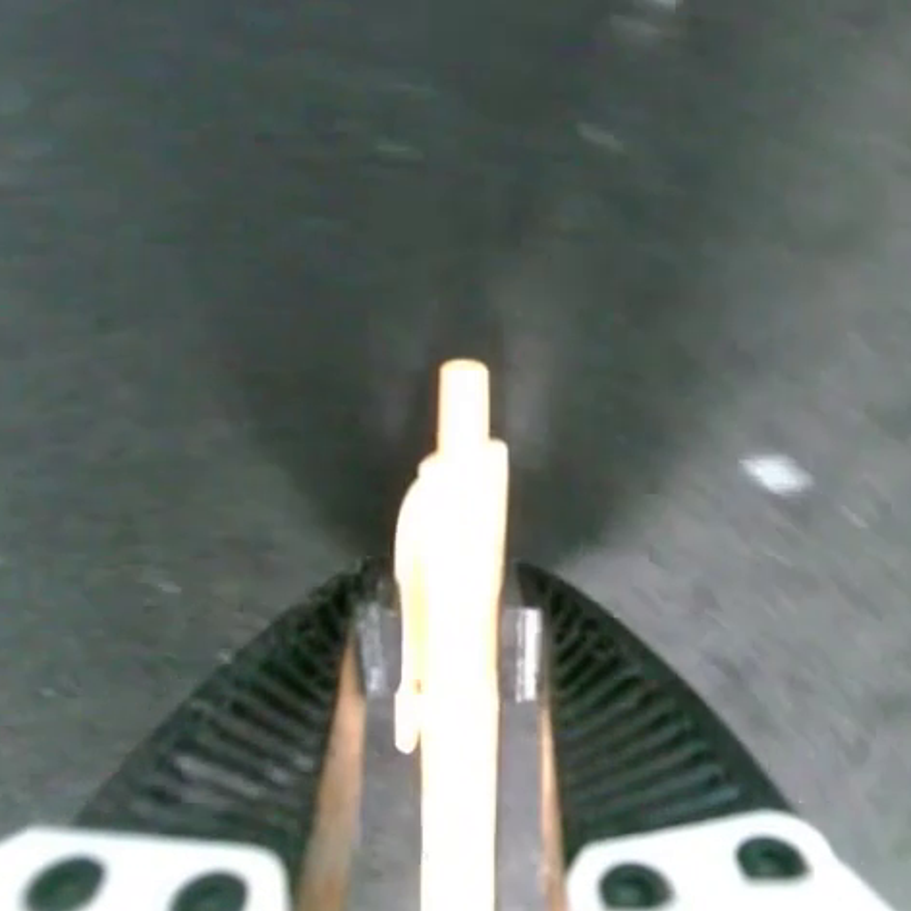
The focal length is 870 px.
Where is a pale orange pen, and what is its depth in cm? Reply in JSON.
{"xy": [456, 560], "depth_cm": 12.6}
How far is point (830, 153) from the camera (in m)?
0.123
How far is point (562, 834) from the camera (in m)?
0.085
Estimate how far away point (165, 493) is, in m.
0.143
